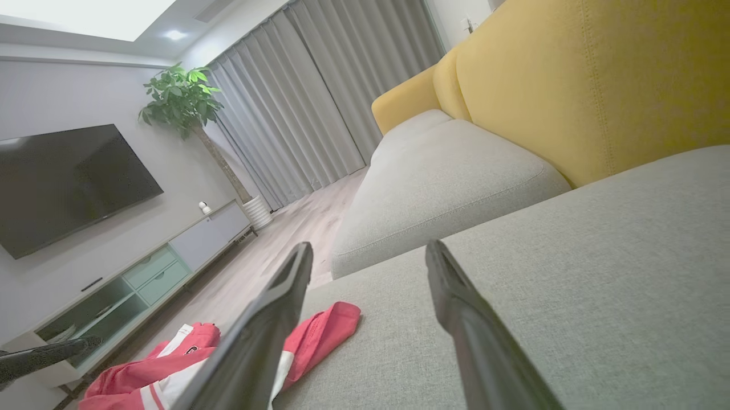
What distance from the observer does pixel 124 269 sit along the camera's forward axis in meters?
1.89

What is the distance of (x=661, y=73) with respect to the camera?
1.244ft

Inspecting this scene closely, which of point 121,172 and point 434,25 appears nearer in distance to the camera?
point 121,172

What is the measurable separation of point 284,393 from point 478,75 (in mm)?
1117

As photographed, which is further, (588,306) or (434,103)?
(434,103)

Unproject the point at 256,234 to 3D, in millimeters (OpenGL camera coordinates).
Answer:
(-1312, -85, -3373)

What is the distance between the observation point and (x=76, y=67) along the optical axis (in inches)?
94.65

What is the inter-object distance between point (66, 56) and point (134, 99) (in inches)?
23.90

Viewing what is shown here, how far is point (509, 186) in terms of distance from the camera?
22.45 inches

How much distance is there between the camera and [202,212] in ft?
10.28

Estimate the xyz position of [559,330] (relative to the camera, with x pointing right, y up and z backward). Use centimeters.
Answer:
(14.8, -7.9, -21.0)

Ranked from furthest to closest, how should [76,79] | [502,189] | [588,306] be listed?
[76,79] → [502,189] → [588,306]

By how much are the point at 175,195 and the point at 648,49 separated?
11.417ft

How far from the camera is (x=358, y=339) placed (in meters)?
0.30

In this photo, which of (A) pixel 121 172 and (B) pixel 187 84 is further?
(B) pixel 187 84

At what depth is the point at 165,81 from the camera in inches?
115.56

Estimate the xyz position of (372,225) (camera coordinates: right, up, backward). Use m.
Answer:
(0.016, 0.005, -0.698)

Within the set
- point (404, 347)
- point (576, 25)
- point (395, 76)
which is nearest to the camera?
point (404, 347)

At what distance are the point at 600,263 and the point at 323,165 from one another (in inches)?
154.66

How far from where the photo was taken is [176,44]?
3.30 m

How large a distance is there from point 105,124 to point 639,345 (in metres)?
3.47

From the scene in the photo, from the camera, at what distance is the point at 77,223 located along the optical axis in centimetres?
195.0

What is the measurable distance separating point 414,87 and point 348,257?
94.39 inches
